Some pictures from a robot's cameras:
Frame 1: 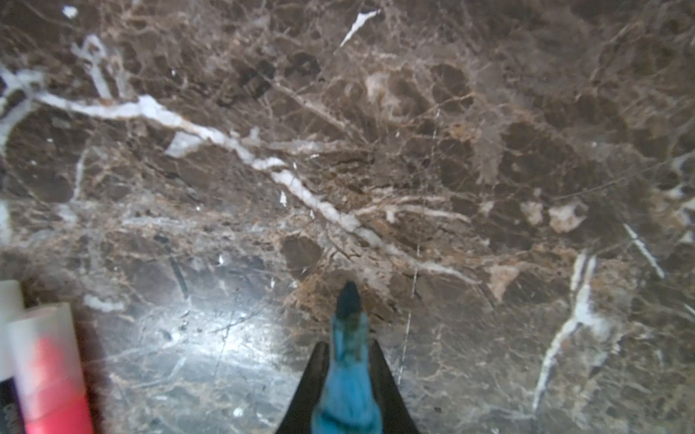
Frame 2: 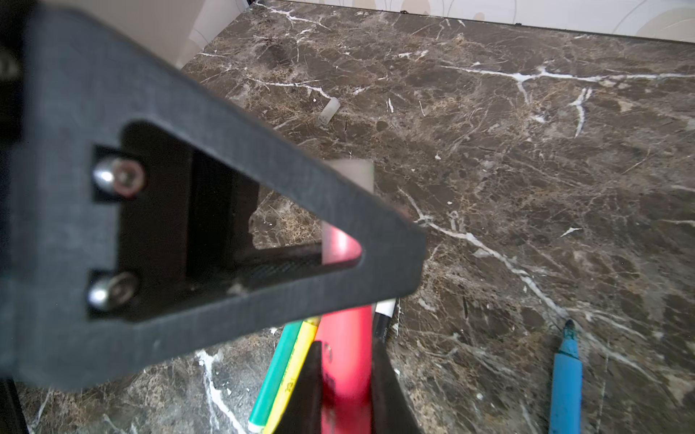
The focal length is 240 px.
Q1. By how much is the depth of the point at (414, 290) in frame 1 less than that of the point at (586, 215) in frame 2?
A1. 12 centimetres

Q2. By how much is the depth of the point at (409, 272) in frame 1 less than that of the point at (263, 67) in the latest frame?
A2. 35 centimetres

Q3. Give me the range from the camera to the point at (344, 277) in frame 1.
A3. roughly 10 centimetres

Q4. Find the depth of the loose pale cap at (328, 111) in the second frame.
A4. roughly 34 centimetres

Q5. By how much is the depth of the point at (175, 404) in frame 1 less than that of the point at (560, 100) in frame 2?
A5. 17 centimetres

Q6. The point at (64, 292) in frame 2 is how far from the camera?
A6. roughly 4 centimetres

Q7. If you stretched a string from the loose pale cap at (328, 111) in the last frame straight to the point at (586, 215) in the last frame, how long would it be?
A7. roughly 31 centimetres

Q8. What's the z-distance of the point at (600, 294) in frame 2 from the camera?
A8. roughly 19 centimetres

